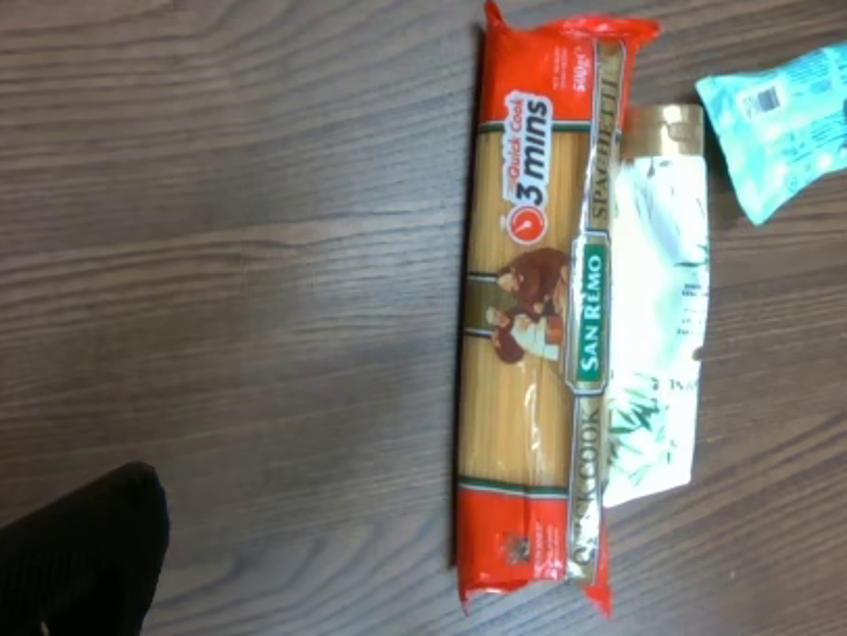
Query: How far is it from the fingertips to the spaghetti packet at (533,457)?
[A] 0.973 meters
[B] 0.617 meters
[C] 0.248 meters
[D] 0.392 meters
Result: C
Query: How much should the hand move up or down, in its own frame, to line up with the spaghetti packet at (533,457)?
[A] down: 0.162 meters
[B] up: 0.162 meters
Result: A
